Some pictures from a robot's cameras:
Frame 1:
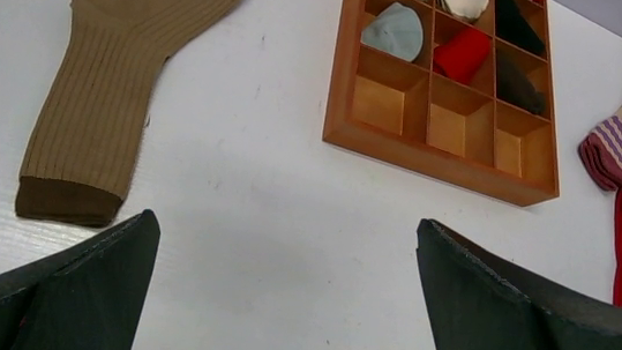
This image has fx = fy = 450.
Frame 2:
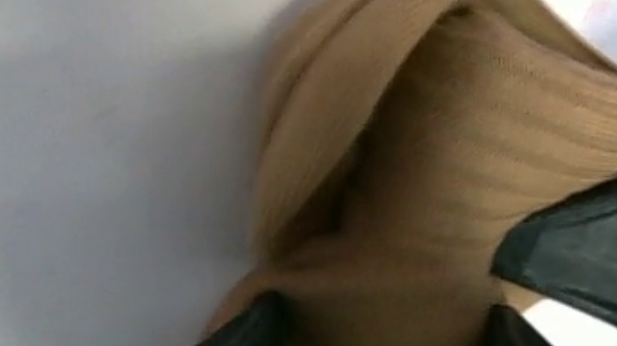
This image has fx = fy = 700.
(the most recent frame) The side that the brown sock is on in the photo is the right.
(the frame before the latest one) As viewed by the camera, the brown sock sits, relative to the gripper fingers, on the left.
